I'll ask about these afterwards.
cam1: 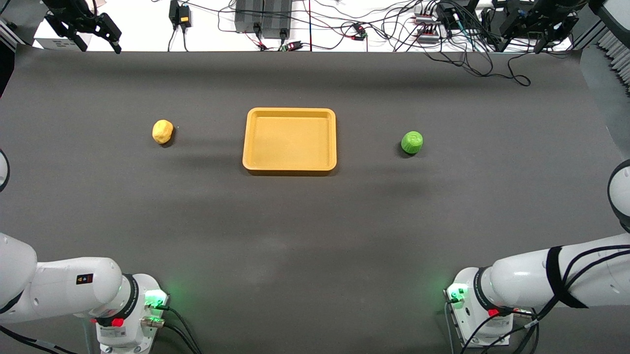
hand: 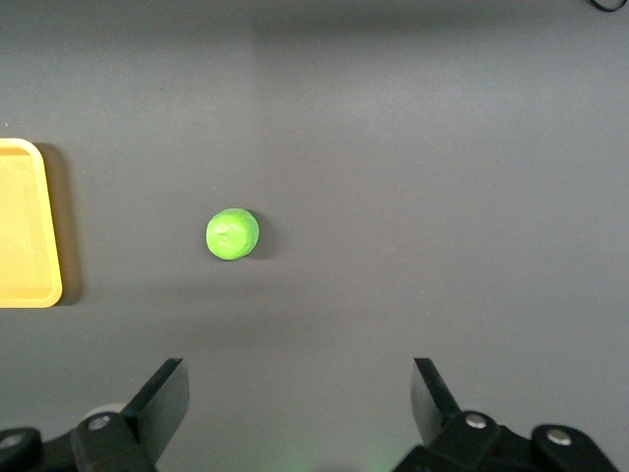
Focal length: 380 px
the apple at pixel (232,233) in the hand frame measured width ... 7.7 centimeters
